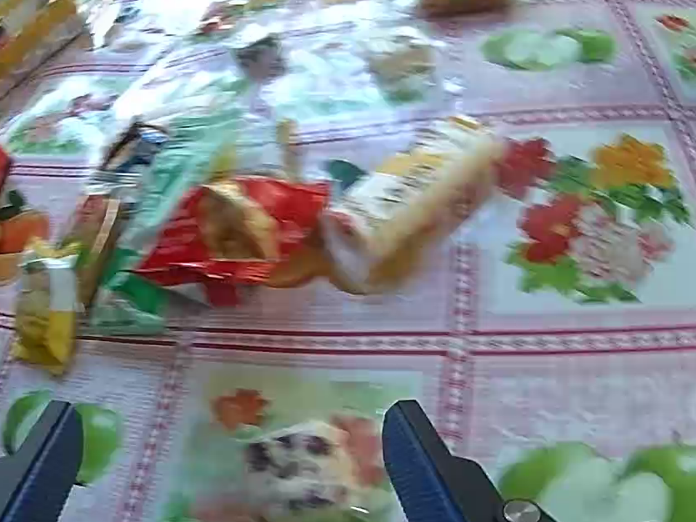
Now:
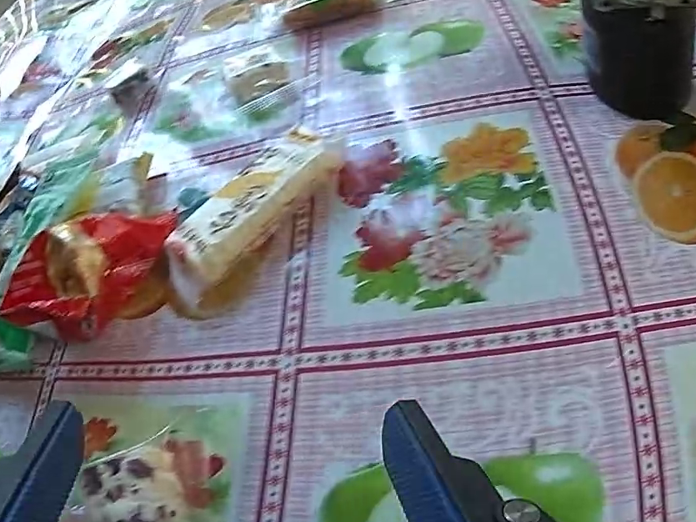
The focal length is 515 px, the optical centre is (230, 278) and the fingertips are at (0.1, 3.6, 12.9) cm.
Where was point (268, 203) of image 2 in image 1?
[439, 184]
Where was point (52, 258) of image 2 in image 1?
[210, 217]
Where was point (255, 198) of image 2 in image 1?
[424, 177]
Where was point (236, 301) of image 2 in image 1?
[398, 279]
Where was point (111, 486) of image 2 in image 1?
[283, 462]
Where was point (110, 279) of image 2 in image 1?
[272, 245]
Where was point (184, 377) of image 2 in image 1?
[346, 352]
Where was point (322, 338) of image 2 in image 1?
[491, 323]
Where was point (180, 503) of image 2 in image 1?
[353, 481]
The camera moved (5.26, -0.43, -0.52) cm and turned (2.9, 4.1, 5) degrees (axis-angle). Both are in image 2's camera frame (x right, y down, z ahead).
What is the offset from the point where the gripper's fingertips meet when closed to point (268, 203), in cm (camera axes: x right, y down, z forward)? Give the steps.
Same point in image 1: (439, 184)
Lens distortion: too large to triangulate
Depth by eye ≈ 21.1 cm
Right of the camera = (x - centre x) × depth / focal length = (268 - 230) × 21.1 / 515 = 1.6 cm
Down from the camera = (y - centre y) × depth / focal length = (203 - 278) × 21.1 / 515 = -3.1 cm
From the fingertips = (right, down, depth) - fingertips = (1.6, -3.1, 21.1) - (0.1, 3.6, 12.9) = (1.5, -6.7, 8.2) cm
Would closing now pinch that exact spot? no
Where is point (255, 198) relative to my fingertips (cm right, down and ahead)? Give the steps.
Same point in image 1: (424, 177)
Lens distortion: too large to triangulate
Depth by eye ≈ 21.5 cm
Right of the camera = (x - centre x) × depth / focal length = (255 - 230) × 21.5 / 515 = 1.0 cm
Down from the camera = (y - centre y) × depth / focal length = (198 - 278) × 21.5 / 515 = -3.3 cm
From the fingertips = (right, down, depth) - fingertips = (1.0, -3.3, 21.5) - (0.1, 3.6, 12.9) = (0.9, -6.9, 8.6) cm
Would closing now pinch that exact spot? no
